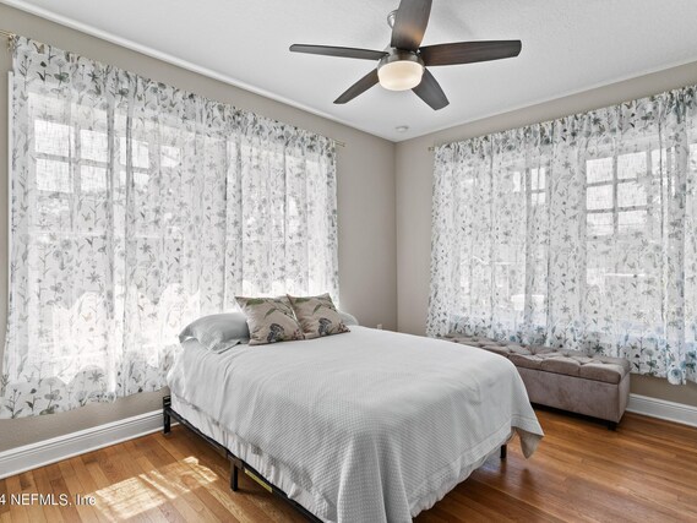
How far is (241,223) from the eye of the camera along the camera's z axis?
3292 millimetres

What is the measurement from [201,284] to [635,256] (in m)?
3.57

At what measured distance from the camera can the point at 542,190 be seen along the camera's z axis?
12.0 feet

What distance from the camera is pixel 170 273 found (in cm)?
289

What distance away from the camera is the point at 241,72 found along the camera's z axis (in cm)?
317

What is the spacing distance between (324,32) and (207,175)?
1404mm

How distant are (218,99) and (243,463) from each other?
9.18 ft

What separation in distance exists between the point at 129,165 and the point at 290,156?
1459 millimetres

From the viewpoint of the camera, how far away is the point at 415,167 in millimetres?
4800

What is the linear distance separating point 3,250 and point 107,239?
531 mm

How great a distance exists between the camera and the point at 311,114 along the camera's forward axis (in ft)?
13.2

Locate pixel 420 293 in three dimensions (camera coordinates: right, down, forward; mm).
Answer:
(903, 399, 4764)

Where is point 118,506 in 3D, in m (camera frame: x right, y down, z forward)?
(-1.22, 1.29, 2.03)

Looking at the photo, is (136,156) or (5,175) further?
(136,156)

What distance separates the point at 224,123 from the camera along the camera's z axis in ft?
10.6

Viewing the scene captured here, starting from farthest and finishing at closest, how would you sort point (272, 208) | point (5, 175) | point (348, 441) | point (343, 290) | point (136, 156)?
1. point (343, 290)
2. point (272, 208)
3. point (136, 156)
4. point (5, 175)
5. point (348, 441)

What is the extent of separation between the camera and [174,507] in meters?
2.02

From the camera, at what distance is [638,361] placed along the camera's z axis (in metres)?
3.15

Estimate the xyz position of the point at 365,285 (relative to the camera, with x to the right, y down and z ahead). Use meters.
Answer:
(0.21, 0.30, 4.58)

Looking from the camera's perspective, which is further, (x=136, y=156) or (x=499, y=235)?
(x=499, y=235)

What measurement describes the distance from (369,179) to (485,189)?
1.37 metres

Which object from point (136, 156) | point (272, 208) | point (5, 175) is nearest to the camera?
point (5, 175)
